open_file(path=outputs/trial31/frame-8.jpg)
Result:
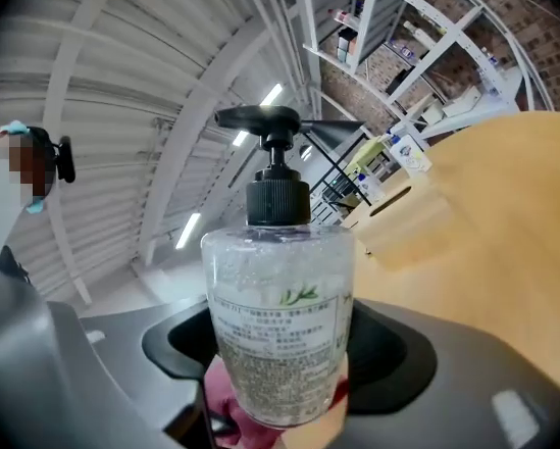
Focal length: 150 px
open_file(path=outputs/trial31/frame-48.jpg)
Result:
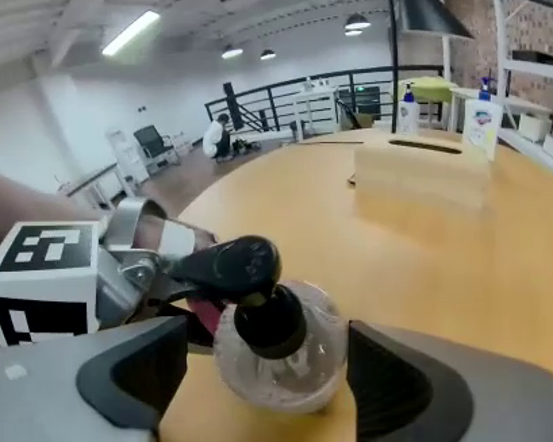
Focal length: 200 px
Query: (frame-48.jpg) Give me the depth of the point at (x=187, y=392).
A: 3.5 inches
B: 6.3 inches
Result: B: 6.3 inches
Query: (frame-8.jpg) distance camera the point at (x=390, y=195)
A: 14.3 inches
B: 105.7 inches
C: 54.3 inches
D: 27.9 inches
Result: A: 14.3 inches
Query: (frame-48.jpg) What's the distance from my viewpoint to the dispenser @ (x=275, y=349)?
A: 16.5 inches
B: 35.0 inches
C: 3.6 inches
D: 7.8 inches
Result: C: 3.6 inches
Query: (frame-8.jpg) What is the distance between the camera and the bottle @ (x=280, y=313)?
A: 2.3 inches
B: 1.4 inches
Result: A: 2.3 inches
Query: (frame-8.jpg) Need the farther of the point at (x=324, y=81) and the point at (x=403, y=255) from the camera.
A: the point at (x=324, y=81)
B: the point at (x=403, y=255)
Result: A: the point at (x=324, y=81)
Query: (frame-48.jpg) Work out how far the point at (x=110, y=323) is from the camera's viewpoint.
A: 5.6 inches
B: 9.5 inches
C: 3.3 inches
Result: C: 3.3 inches
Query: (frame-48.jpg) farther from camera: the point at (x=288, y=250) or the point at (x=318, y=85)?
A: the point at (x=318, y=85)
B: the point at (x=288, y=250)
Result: A: the point at (x=318, y=85)
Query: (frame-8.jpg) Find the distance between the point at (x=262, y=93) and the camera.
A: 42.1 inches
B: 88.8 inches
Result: B: 88.8 inches
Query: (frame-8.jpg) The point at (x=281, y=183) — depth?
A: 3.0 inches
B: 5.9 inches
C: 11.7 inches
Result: A: 3.0 inches
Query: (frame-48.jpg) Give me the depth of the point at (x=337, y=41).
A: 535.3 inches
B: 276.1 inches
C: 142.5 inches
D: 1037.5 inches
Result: C: 142.5 inches
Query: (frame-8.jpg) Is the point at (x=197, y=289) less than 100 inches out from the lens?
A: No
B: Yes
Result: A: No
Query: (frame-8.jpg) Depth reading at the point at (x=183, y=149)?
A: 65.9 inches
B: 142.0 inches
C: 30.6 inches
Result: A: 65.9 inches
